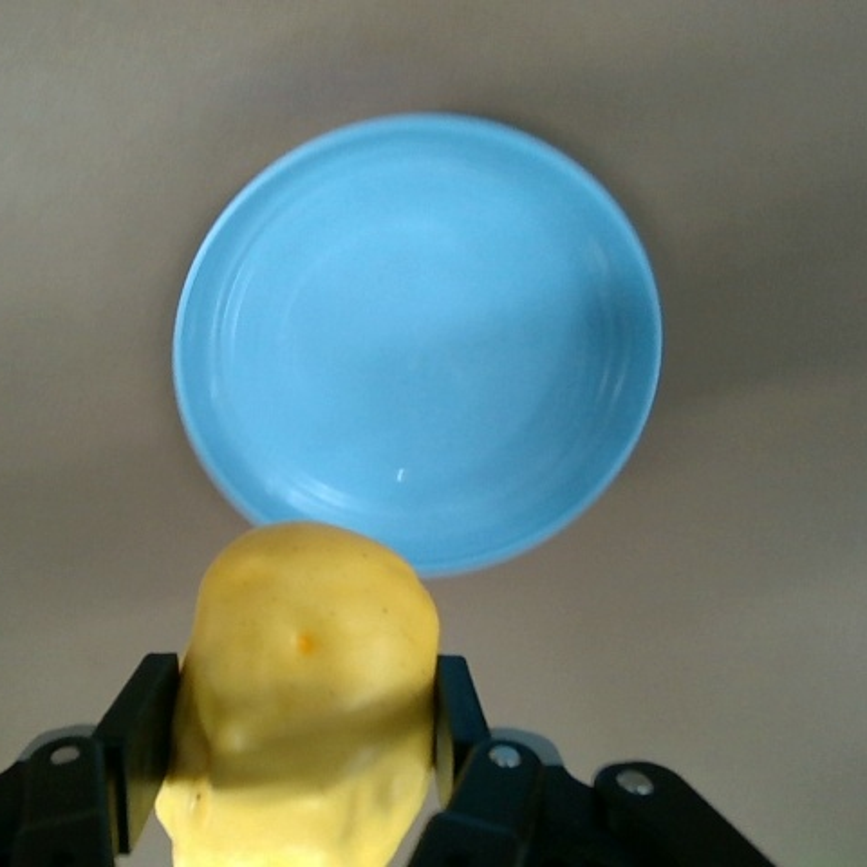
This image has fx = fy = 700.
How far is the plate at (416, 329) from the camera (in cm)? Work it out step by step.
Actual span ≈ 19.3 cm
Opposite edges: (194, 265), (649, 407)
Span in the image = sqrt((649 - 194)^2 + (407 - 265)^2) = 477 px
Depth = focal length * actual span / span in the image = 700 * 19.3 / 477 = 28.3 cm
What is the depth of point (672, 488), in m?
0.33
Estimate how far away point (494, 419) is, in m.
0.31
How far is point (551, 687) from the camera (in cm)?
39.1
